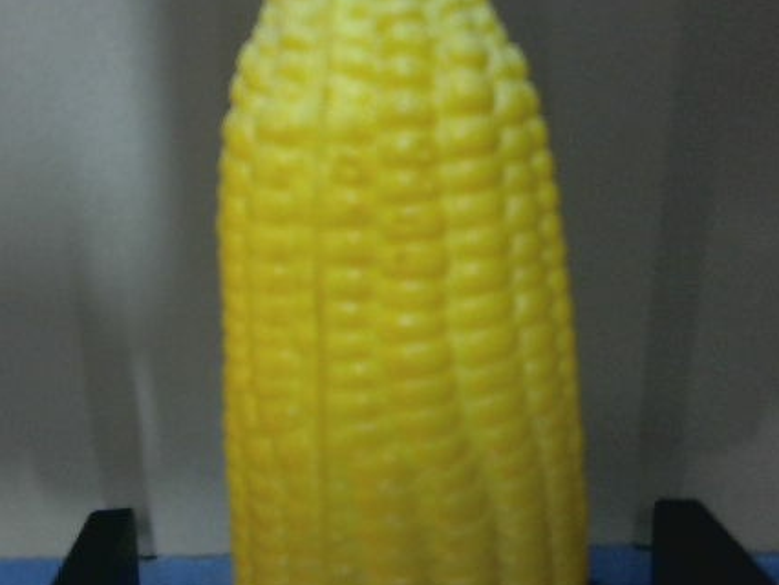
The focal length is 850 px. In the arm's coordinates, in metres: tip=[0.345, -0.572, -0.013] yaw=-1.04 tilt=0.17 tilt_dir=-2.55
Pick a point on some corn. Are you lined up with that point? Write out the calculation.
Corn: pixel (405, 436)
Spot straight below the gripper: (388, 523)
Gap right in the image ≈ -0.001 m
Gap up in the image ≈ 0.047 m
Image right, in the arm's axes = (cos(yaw), sin(yaw)) = (cos(-1.04), sin(-1.04)) = (0.506, -0.862)
Image up, in the arm's axes = (-sin(yaw), cos(yaw)) = (0.862, 0.506)
Move = gap right * image right + gap up * image up = -0.001 * (0.506, -0.862) + 0.047 * (0.862, 0.506) = (0.040, 0.025) m
Goal = tip + move = (0.345, -0.572) + (0.040, 0.025) = (0.385, -0.547) m
Length of the move = sqrt(0.040^2 + 0.025^2) = 0.047 m
Lined up (within 0.02 m)? 0.047 >= 0.02, so no
